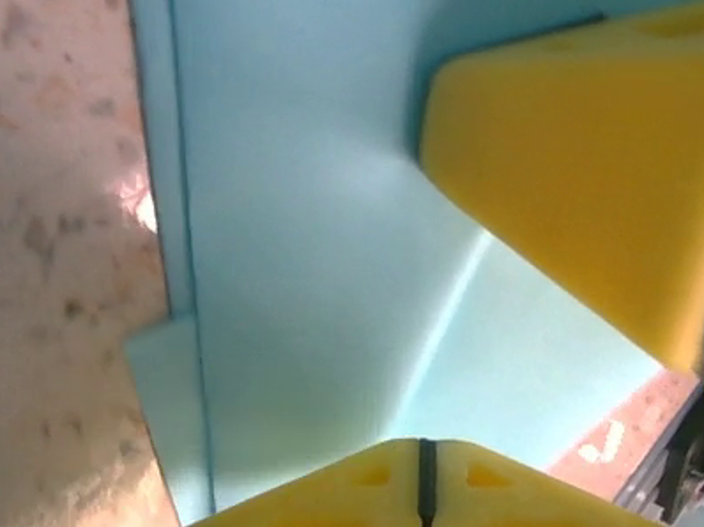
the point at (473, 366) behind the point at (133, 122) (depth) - 2.6 inches
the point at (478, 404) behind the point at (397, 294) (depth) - 1.4 inches
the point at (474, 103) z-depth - 3.2 inches
